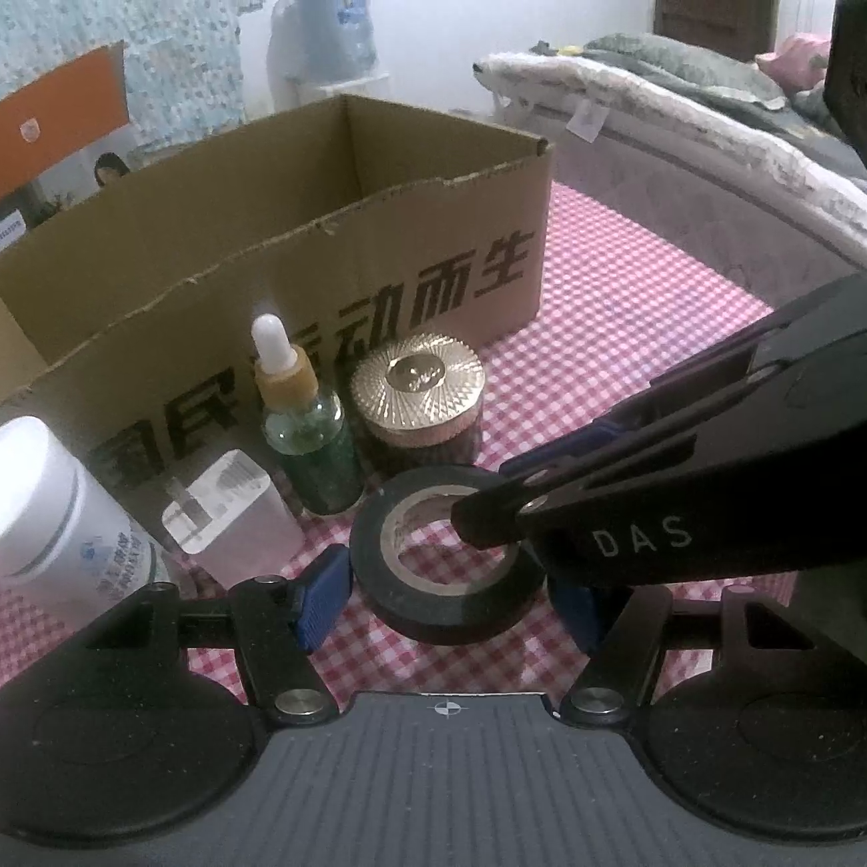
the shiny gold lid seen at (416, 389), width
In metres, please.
About 0.053 m
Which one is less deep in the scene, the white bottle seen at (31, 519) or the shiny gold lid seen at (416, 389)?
The white bottle
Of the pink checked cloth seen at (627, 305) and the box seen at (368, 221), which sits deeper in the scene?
The pink checked cloth
